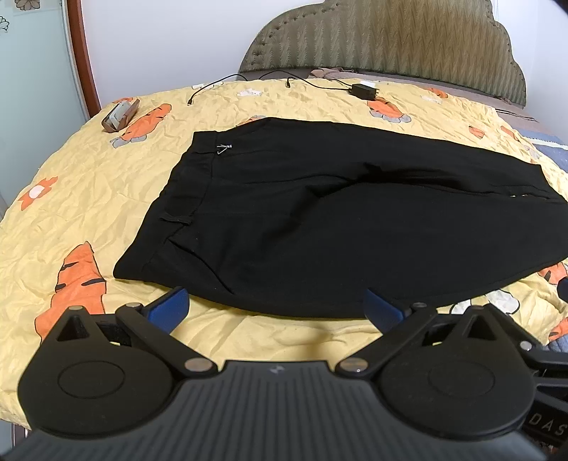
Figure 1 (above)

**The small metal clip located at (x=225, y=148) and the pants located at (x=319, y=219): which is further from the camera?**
the small metal clip

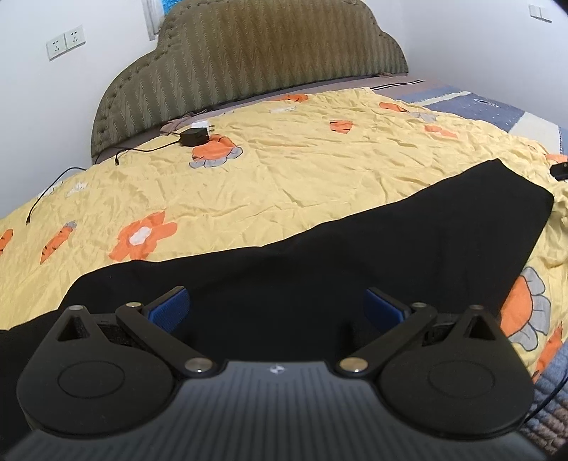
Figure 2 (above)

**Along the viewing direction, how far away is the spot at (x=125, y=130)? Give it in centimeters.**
92.3 cm

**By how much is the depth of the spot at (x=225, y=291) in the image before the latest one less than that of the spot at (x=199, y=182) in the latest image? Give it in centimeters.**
18.2 cm

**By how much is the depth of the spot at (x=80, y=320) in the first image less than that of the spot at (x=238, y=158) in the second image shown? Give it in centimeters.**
37.8 cm

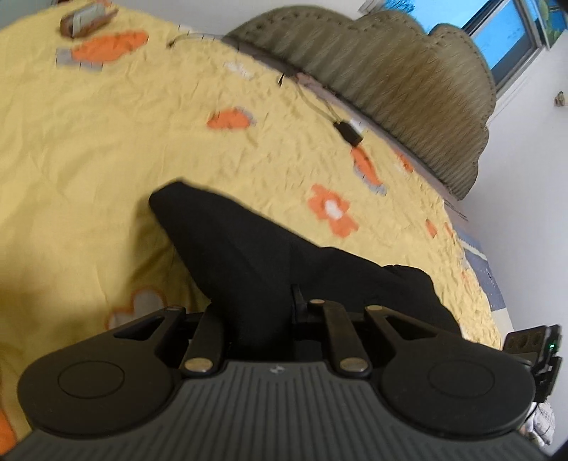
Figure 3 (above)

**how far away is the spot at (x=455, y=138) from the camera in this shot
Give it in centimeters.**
136.6 cm

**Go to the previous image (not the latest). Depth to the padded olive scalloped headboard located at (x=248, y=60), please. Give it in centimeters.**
106.6 cm

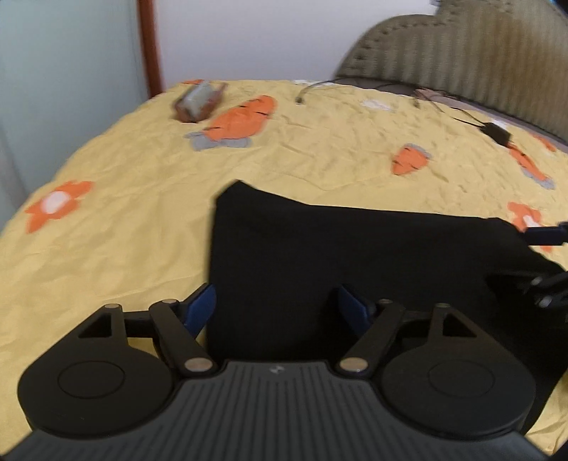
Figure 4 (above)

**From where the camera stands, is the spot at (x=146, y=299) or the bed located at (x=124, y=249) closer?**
the spot at (x=146, y=299)

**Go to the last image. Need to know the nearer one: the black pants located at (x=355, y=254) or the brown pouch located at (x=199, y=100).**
the black pants

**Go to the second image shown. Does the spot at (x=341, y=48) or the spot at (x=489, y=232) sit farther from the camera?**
the spot at (x=341, y=48)

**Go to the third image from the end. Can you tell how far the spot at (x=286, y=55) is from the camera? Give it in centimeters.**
114.3 cm

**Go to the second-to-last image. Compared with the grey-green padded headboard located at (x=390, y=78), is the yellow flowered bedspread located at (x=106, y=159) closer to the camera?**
yes

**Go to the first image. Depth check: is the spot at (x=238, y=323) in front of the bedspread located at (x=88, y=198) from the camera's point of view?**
yes

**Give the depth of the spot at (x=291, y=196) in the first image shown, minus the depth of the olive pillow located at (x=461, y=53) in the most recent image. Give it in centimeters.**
-40.3 cm

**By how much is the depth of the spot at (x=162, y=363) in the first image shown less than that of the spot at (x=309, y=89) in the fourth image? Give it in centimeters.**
49.7 cm

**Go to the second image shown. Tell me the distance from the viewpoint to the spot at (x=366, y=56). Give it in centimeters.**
139.9 cm

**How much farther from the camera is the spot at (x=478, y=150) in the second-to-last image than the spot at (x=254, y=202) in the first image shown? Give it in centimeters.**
116.0 cm

